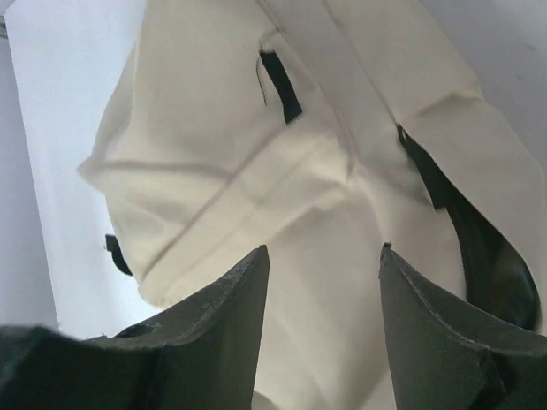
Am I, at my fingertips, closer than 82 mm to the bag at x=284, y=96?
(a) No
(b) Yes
a
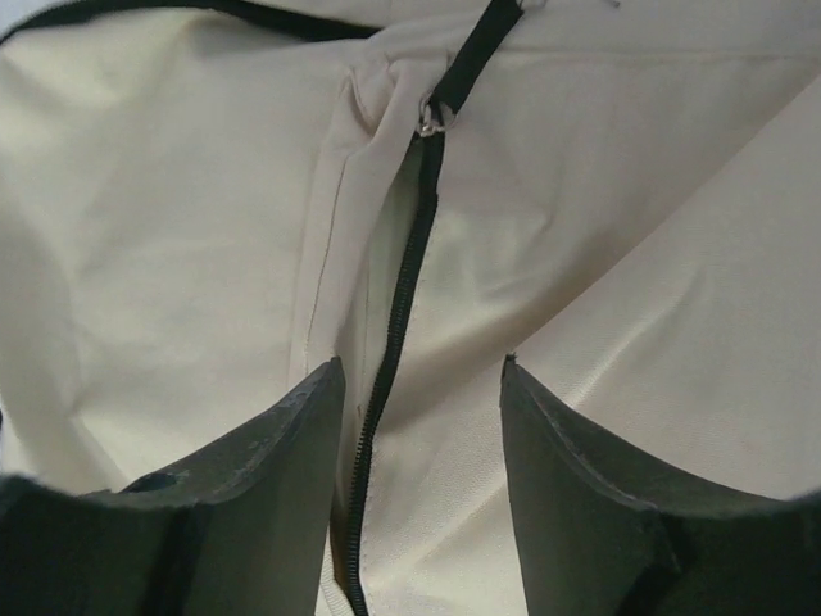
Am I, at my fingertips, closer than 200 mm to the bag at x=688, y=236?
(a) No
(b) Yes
b
